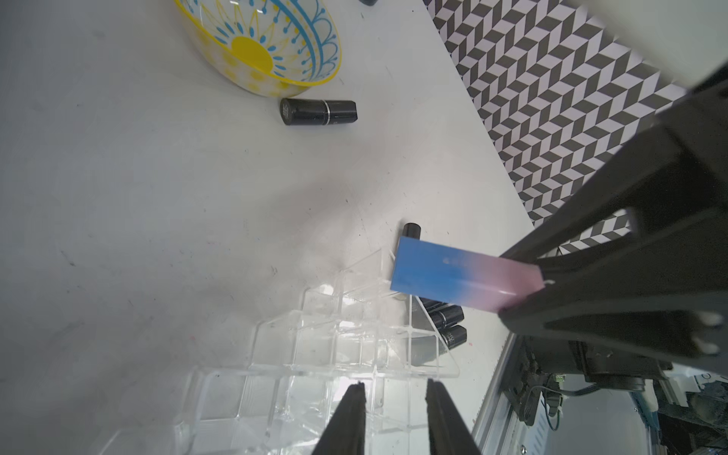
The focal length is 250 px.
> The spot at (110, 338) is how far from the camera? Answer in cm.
Close to 13.2 cm.
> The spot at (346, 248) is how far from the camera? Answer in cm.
Close to 23.9 cm.
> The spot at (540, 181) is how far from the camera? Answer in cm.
Close to 56.0 cm.
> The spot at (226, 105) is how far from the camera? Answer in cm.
Close to 20.2 cm.
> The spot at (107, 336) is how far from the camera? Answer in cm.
Close to 13.2 cm.
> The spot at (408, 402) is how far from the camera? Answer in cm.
Close to 23.2 cm.
